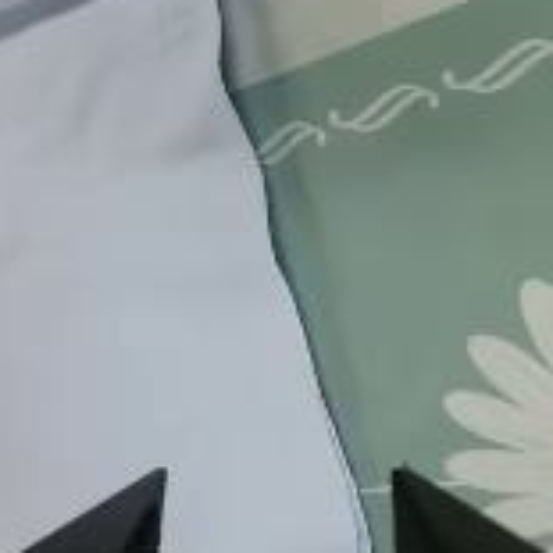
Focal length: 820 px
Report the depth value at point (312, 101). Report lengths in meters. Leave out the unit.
0.240
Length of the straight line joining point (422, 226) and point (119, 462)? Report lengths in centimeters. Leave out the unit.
14.8
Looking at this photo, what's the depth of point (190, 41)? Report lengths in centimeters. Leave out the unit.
25.7
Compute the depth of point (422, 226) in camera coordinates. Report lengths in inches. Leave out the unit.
9.2
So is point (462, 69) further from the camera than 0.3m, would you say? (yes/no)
No.
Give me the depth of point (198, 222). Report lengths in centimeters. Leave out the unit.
26.7
